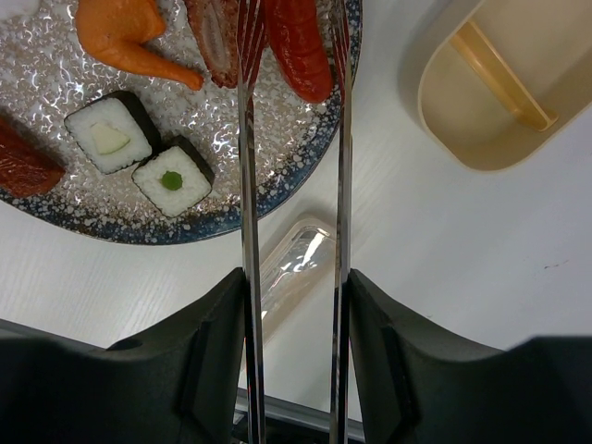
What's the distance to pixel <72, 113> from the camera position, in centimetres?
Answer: 21.0
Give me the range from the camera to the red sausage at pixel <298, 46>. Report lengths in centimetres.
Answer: 20.0
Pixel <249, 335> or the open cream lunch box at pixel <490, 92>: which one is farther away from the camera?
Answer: open cream lunch box at pixel <490, 92>
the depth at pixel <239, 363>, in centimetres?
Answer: 12.5
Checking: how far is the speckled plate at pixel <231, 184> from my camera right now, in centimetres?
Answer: 26.5
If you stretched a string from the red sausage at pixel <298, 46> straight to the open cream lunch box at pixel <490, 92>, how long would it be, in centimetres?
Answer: 14.4
